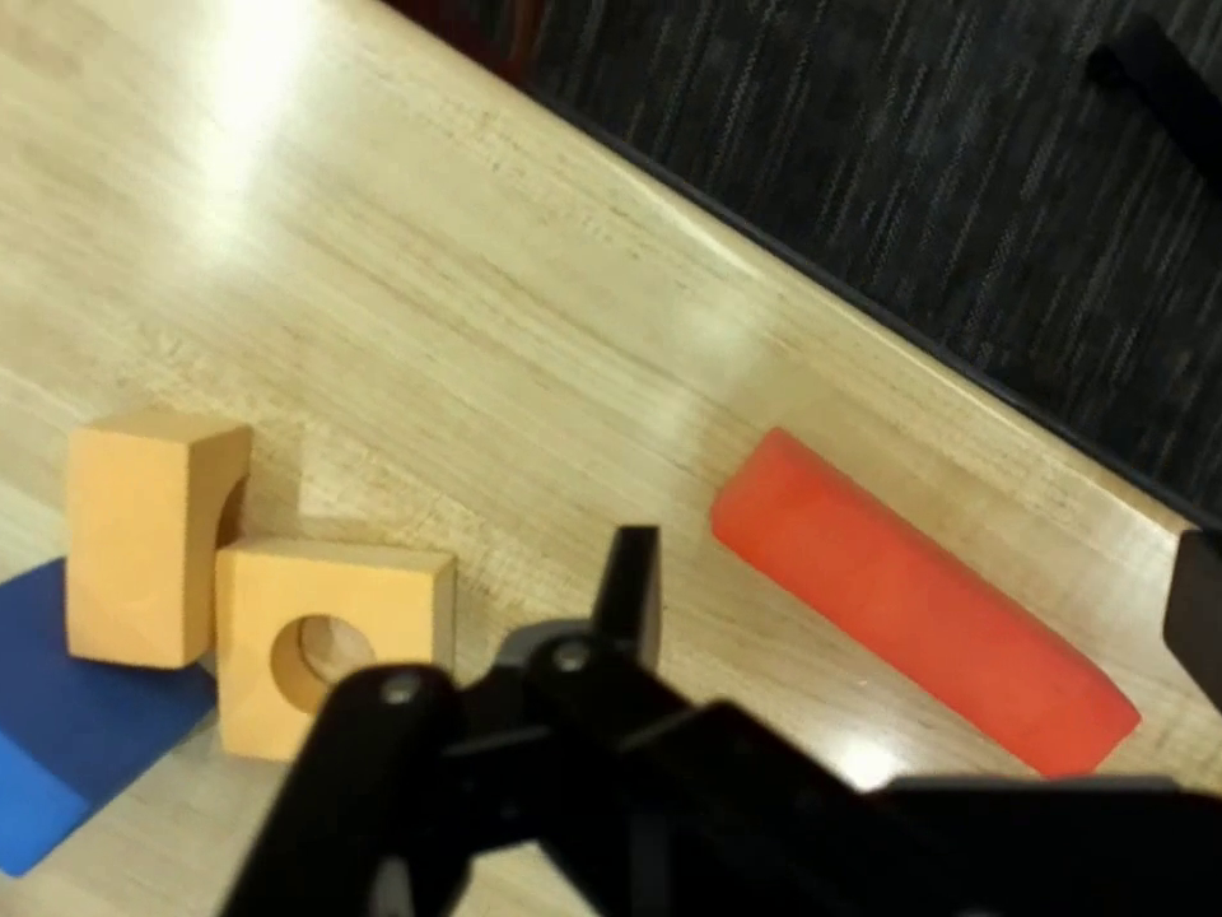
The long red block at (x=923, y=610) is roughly 1.7 inches across.
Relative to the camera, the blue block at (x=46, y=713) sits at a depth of 11.2 inches.
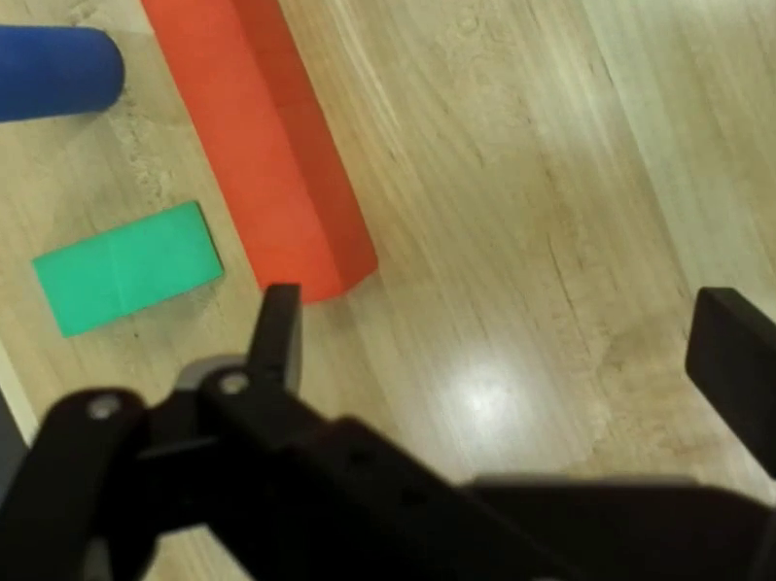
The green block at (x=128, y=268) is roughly 1.5 inches across.
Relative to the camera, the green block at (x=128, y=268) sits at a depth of 12.3 inches.
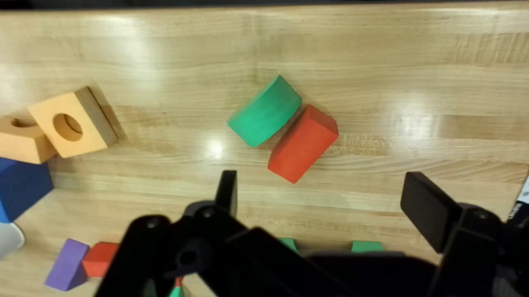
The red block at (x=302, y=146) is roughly 1.7 inches across.
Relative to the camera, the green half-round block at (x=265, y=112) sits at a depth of 11.7 inches.
